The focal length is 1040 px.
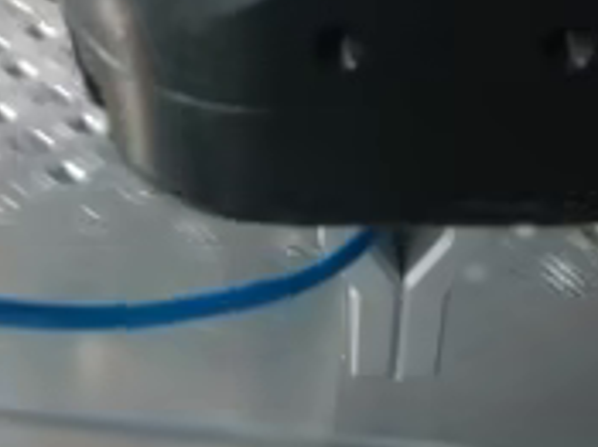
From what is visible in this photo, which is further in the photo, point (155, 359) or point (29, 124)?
point (29, 124)

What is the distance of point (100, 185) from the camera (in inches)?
8.96

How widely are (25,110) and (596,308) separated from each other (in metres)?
0.137

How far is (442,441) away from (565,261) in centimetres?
6.3

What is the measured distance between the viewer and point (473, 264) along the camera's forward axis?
8.67 inches

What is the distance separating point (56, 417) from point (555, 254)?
11.3 cm

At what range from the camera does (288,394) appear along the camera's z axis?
7.29 inches

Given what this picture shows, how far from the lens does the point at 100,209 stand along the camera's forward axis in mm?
221

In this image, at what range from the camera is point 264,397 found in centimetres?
18.4

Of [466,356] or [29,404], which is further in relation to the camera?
[466,356]

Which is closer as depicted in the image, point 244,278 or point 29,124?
point 244,278

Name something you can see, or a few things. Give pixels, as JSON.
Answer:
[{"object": "blue cable", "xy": [5, 312]}]

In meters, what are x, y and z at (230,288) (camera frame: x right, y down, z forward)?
(-0.014, 0.013, 0.205)

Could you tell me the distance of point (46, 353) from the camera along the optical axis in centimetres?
18.7

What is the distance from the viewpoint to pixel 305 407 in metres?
0.183

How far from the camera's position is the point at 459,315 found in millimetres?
207

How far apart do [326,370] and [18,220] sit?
73 mm

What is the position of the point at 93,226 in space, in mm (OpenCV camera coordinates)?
(-43, 1, 217)
